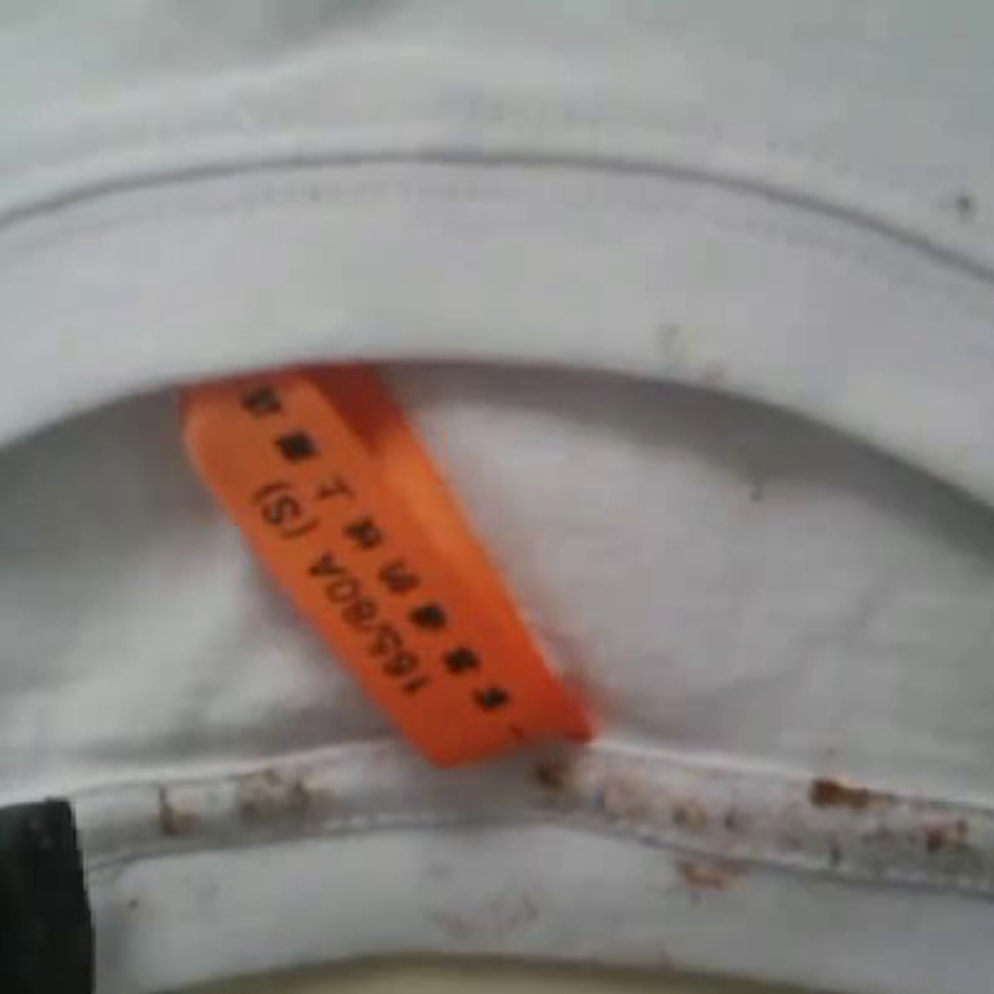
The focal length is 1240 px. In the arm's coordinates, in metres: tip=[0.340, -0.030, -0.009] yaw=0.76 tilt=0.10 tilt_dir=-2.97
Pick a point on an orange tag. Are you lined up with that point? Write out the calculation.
Orange tag: pixel (314, 461)
Going straight down, the gripper lands at: (581, 844)
Offset right in the image ≈ -0.024 m
Offset up in the image ≈ 0.040 m
Image right, in the arm's axes = (cos(yaw), sin(yaw)) = (cos(0.76), sin(0.76)) = (0.725, 0.689)
Image up, in the arm's axes = (-sin(yaw), cos(yaw)) = (-0.689, 0.725)
Move = offset right * image right + offset up * image up = -0.024 * (0.725, 0.689) + 0.040 * (-0.689, 0.725) = (-0.045, 0.012) m
Target = tip + move = (0.340, -0.030) + (-0.045, 0.012) = (0.295, -0.018) m
Distance to move = sqrt((-0.045)^2 + 0.012^2) = 0.047 m
Lined up (within 0.02 m)? 0.047 >= 0.02, so no
